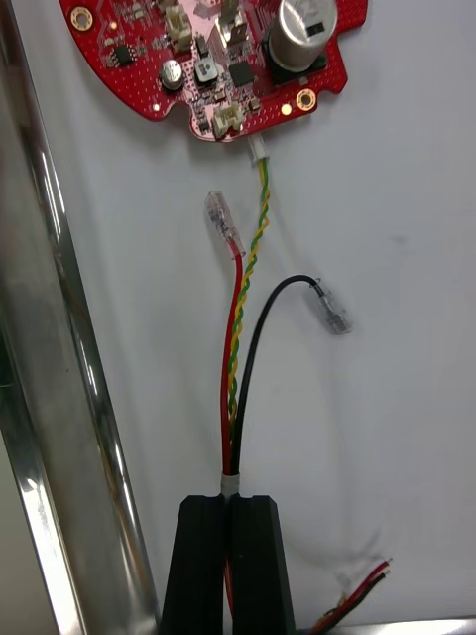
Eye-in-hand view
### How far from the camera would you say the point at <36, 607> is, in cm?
Somewhere near 17.9 centimetres.

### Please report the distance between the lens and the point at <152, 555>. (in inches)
That's 6.5 inches.

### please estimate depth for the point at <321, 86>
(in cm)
11.9 centimetres.

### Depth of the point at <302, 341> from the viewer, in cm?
14.2 centimetres or so.

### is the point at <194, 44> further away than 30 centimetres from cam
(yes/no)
No.

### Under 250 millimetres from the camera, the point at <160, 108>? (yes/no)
Yes.

